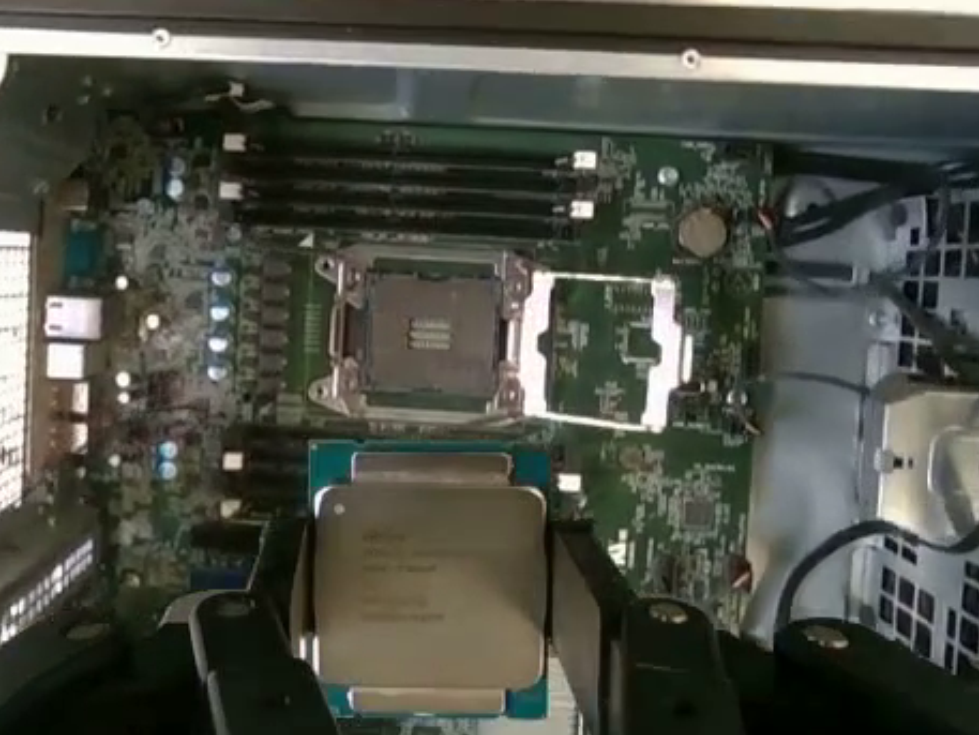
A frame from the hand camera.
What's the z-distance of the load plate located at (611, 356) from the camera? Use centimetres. I'd estimate 37.0 centimetres.
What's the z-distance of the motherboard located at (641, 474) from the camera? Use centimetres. I'd estimate 37.2 centimetres.
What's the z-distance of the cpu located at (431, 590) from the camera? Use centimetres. I'd estimate 15.7 centimetres.
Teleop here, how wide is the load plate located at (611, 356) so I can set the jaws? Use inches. Best guess: 2.7 inches.
